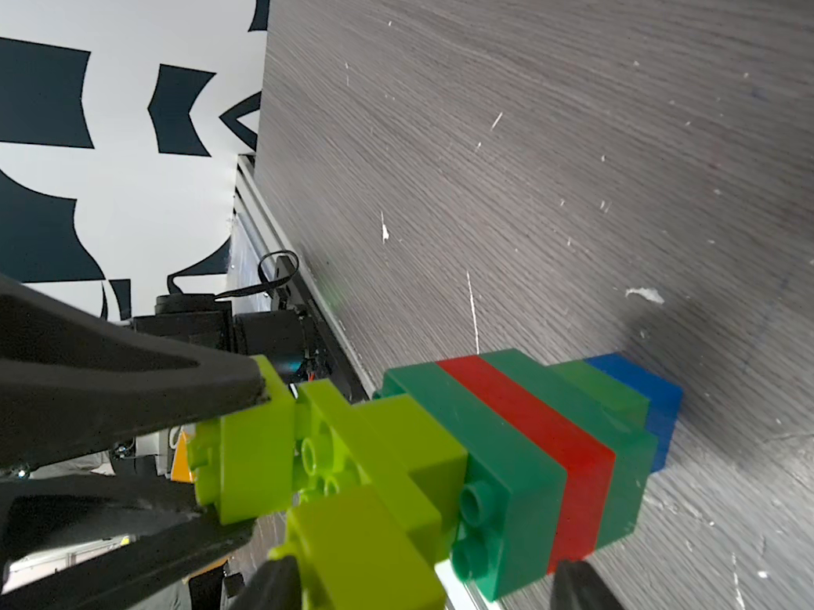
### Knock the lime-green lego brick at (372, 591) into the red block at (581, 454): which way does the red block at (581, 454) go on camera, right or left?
right

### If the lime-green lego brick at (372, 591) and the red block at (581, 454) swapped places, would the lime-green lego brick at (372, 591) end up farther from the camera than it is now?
yes

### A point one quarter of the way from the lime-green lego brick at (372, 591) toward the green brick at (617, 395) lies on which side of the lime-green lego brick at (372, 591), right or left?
right

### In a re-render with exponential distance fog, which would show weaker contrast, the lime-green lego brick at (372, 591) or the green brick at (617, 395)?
the green brick

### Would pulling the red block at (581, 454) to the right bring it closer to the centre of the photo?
no

